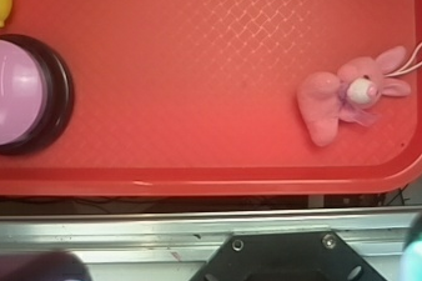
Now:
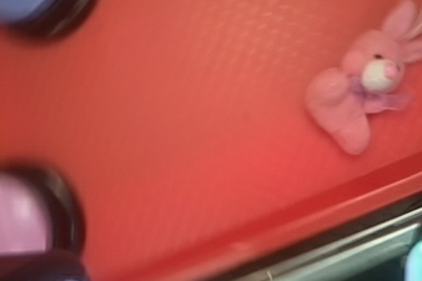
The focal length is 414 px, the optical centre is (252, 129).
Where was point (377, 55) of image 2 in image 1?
[366, 76]
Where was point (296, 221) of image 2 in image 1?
[250, 181]
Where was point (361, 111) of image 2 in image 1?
[336, 114]
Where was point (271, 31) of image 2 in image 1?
[289, 26]
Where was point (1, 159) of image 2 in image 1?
[18, 34]
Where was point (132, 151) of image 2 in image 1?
[137, 74]
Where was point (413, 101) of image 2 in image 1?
[375, 125]
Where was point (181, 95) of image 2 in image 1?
[197, 45]
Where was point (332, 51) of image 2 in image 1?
[330, 61]
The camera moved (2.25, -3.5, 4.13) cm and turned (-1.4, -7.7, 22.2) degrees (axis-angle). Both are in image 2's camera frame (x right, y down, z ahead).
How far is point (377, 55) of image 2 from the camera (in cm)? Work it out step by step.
In image 1: (366, 76)
Lens distortion: small
Without the rotation = (366, 76) rotated by (1.4, 7.7, -22.2) degrees = (395, 11)
Parallax in y = 11 − 55 = -44 px
Pixels from centre = 11 − 129 = -118 px
Depth = (focal length × move down − pixels from centre × move ahead) / parallax = (414 × (-3.5) − (-118) × 4.13) / (-44) = (-1449 − (-487.34)) / (-44) = -961.66 / (-44) = 21.9 cm
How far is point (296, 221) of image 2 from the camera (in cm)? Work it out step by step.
In image 1: (250, 181)
Lens distortion: small
Without the rotation = (250, 181) rotated by (1.4, 7.7, -22.2) degrees = (323, 158)
Parallax in y = 158 − 221 = -63 px
Pixels from centre = 158 − 129 = 29 px
Depth = (focal length × move down − pixels from centre × move ahead) / parallax = (414 × (-3.5) − 29 × 4.13) / (-63) = (-1449 − 119.77) / (-63) = -1568.77 / (-63) = 24.9 cm
